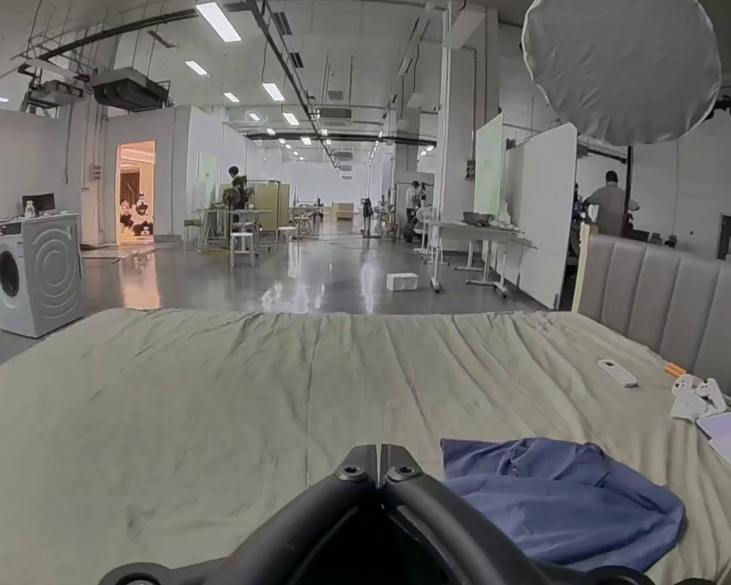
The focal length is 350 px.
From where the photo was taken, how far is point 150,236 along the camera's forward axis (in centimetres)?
664.7

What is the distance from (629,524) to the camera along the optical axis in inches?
12.07

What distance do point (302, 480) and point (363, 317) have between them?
776 mm

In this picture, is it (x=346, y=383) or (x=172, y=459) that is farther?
(x=346, y=383)

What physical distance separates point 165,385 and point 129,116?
8.210m

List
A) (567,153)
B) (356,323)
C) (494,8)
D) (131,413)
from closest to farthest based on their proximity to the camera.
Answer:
(131,413) < (356,323) < (567,153) < (494,8)

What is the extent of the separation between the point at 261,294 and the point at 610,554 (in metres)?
3.461

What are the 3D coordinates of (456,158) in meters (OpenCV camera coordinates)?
(1.665, -2.482, 5.957)

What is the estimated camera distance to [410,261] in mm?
5581

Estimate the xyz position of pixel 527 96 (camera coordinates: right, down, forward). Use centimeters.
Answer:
(349.8, -430.7, 631.1)

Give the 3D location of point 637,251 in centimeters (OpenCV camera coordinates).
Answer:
(94.7, -14.7, 96.9)

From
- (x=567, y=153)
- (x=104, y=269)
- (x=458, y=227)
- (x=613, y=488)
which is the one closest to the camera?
(x=613, y=488)

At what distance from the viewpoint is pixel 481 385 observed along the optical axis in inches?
29.34

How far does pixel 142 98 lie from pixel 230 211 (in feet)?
11.047

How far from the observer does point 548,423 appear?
58.8 cm

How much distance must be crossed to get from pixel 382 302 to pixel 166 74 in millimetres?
7258

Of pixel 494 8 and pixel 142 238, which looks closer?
pixel 494 8

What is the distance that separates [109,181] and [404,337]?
8.126 metres

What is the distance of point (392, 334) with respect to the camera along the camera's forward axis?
105.7 cm

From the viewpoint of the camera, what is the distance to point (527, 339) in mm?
1023

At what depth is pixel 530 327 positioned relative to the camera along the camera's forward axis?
1.135 m

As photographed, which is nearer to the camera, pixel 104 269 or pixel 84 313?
pixel 84 313

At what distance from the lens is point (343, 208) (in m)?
7.751
